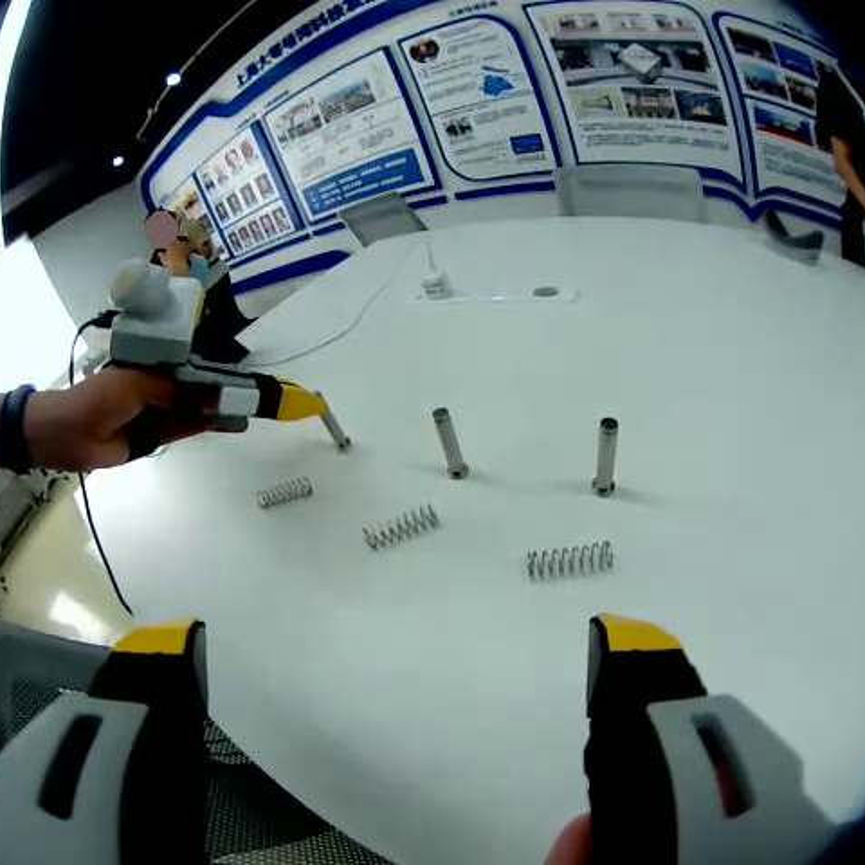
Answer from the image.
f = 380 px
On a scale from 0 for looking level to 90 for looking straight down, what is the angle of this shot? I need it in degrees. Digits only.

39

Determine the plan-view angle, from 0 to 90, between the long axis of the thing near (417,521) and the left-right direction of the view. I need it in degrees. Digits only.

16

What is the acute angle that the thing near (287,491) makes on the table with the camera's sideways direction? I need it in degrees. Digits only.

11

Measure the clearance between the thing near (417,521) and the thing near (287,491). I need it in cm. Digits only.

8.1

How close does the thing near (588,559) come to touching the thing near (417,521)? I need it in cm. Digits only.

6.9

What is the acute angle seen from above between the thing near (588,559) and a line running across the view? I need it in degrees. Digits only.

5

